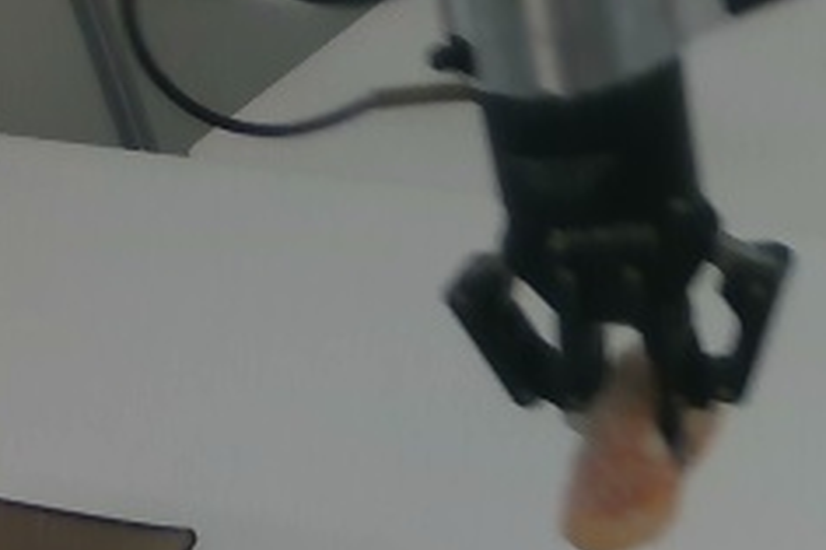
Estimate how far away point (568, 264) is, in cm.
77.7
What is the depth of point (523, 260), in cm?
78.7
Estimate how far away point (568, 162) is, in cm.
73.4
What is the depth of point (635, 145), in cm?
73.6
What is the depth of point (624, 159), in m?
0.735
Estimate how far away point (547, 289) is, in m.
0.791
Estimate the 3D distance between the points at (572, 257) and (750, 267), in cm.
6.6
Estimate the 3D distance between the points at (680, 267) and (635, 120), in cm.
6.6
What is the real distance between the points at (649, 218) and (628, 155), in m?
0.027
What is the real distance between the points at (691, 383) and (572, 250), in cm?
6.9
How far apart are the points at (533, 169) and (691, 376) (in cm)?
11.1
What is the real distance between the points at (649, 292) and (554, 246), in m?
0.040
